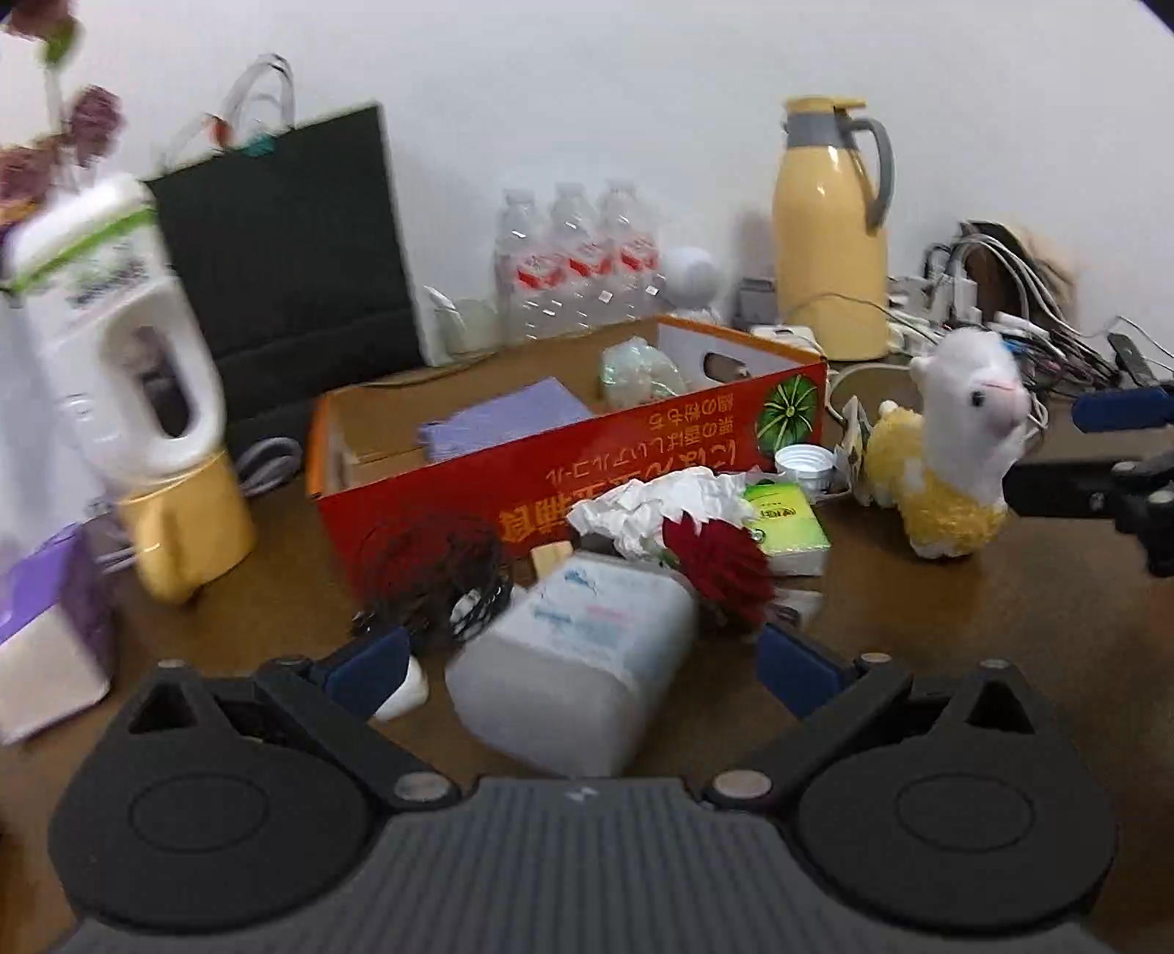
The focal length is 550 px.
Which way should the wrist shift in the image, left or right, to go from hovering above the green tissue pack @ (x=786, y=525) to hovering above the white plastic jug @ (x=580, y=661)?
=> Left.
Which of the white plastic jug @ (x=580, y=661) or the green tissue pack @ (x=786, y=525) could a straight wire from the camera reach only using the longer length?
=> The green tissue pack.
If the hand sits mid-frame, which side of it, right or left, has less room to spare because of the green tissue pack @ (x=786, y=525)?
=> Right.
